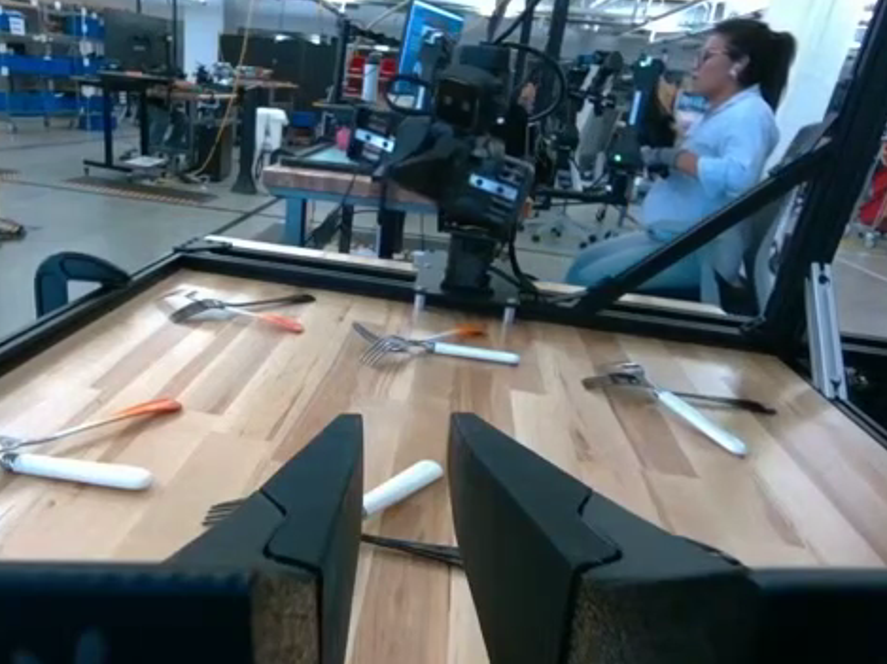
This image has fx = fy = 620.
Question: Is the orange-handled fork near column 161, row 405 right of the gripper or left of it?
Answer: left

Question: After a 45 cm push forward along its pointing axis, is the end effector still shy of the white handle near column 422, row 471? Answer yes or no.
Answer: no

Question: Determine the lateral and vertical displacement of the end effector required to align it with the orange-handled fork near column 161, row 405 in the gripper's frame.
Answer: left 15.8 cm, down 15.1 cm

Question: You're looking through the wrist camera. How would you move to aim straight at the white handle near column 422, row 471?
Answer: right 3.2 cm, down 16.9 cm

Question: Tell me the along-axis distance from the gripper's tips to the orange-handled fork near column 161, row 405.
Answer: 31.7 cm

